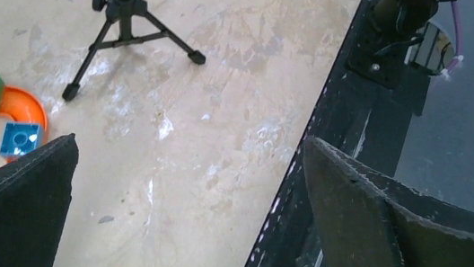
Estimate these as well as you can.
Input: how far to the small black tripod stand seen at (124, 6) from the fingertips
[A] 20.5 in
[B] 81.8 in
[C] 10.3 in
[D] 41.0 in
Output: [C] 10.3 in
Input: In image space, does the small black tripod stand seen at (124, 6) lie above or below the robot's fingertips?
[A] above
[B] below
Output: [A] above
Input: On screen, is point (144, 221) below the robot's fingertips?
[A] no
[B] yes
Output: [B] yes
